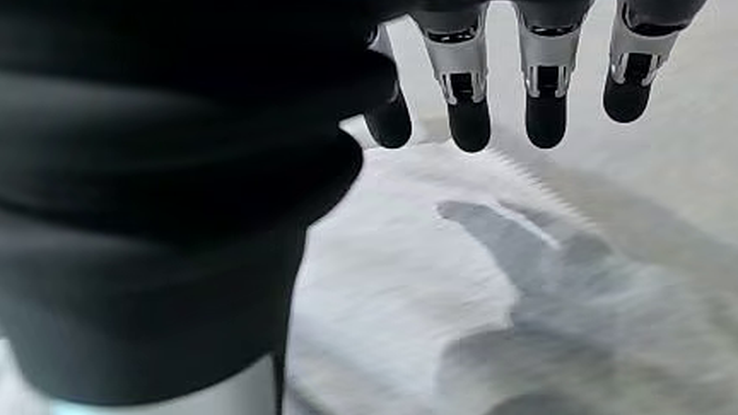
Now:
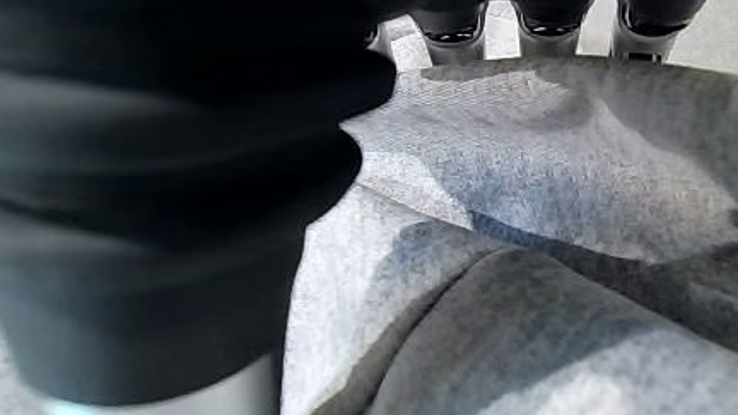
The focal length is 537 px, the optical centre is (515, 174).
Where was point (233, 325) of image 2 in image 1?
on the gripper
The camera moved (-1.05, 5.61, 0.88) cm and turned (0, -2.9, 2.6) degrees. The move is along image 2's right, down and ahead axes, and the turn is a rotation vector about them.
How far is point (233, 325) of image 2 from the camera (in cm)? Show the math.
In image 1: it moves with the camera, so can't triangulate
Estimated depth ~ 7.1 cm
